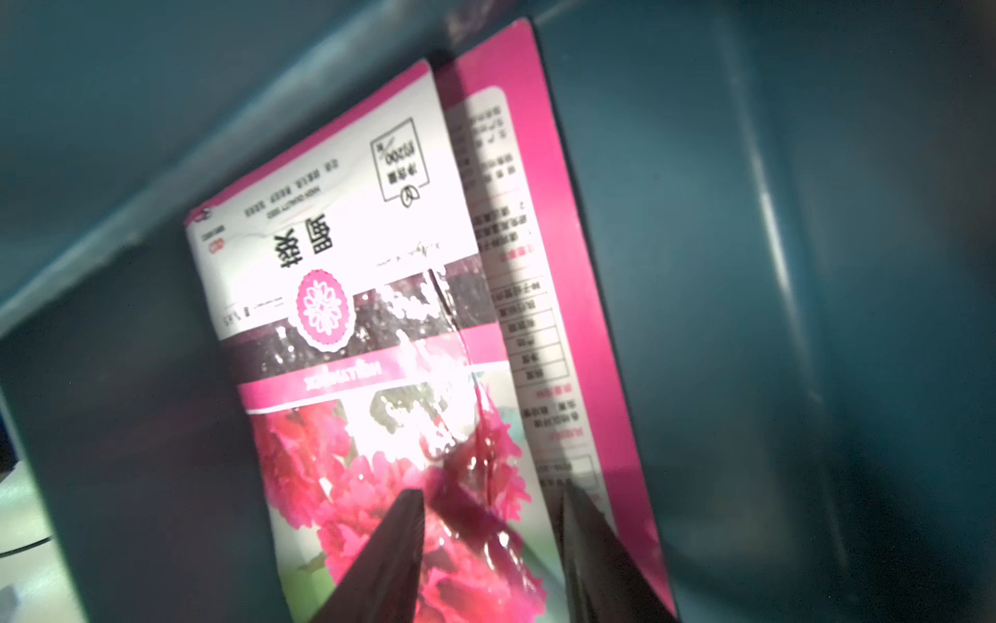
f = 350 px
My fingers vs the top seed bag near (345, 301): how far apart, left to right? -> My estimate is 4.3 cm to the left.
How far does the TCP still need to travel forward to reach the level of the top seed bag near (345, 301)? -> Looks like 2.9 cm.
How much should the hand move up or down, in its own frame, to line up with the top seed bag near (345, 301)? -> It's 4.3 cm up.
